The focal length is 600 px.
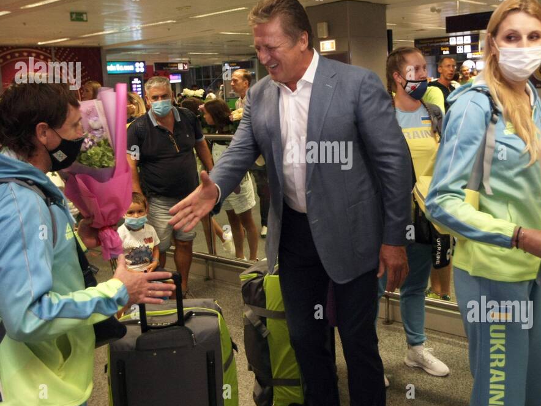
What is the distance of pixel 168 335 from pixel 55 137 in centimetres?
86

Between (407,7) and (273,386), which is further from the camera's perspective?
(407,7)

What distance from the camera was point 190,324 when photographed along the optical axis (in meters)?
2.39

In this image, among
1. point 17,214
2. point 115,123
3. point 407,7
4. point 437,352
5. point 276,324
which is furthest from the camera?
point 407,7

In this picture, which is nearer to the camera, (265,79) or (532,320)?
(532,320)

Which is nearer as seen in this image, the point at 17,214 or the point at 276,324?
the point at 17,214

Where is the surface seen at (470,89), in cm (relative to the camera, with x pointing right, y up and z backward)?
(61, 34, -176)

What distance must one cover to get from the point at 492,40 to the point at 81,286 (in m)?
1.44

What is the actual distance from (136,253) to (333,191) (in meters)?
2.54

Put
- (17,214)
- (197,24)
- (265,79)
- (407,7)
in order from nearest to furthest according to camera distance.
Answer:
(17,214) < (265,79) < (407,7) < (197,24)

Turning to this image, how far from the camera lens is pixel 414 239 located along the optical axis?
3191 mm

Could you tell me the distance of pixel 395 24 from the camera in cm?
1759

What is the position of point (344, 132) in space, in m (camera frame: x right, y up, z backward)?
(0.26, 0.25, -2.11)

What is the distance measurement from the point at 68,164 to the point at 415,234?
1.95 metres

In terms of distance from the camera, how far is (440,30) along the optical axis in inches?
811

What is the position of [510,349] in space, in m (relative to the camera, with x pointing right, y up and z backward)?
(0.69, -0.42, -1.70)

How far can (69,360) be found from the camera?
177 cm

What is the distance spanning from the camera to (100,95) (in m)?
2.06

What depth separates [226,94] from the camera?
25467 mm

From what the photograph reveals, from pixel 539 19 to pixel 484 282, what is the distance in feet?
2.62

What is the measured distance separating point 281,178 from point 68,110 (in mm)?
783

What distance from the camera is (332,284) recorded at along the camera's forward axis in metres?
2.35

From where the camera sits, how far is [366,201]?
2.19 m
